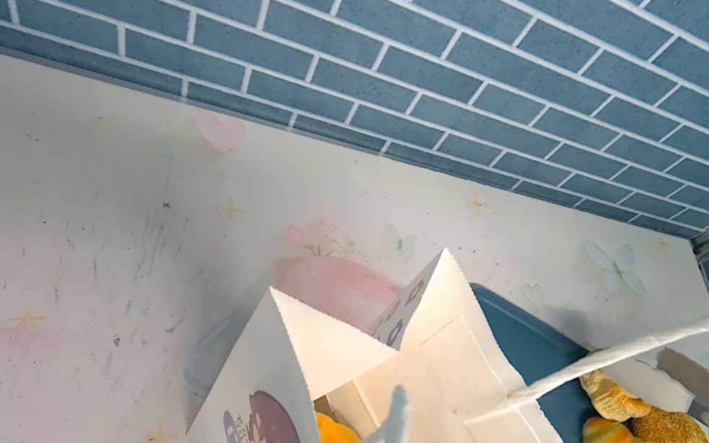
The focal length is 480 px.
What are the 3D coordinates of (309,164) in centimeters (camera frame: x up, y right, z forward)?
(5.5, -5.1, 57.4)

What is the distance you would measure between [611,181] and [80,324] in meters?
0.706

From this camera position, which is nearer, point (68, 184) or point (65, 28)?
point (68, 184)

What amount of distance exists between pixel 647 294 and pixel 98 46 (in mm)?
784

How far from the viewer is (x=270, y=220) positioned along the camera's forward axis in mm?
515

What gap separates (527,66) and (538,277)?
251 millimetres

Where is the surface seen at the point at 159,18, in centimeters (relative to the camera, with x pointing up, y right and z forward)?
(17.4, -18.3, 49.4)

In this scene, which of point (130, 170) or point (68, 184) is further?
point (130, 170)

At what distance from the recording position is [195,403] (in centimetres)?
39.0

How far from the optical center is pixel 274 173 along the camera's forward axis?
21.54 inches

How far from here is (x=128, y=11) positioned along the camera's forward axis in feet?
1.603

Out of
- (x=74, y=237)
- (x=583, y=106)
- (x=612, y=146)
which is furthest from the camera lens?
(x=612, y=146)

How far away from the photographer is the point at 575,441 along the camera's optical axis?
50.9 centimetres

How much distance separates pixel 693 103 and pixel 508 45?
0.275m

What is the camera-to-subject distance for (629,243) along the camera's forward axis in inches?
30.34

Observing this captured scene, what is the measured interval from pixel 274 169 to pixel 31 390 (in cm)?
29.7

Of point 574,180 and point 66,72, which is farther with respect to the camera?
point 574,180

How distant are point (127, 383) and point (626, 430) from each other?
507 mm

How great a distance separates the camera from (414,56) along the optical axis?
1.774 feet

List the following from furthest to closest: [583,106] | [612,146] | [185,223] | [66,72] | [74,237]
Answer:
[612,146], [583,106], [66,72], [185,223], [74,237]

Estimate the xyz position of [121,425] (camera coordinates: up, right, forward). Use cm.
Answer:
(-14.7, -17.7, 36.1)

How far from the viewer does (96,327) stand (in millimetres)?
392

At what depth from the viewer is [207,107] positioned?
0.562m
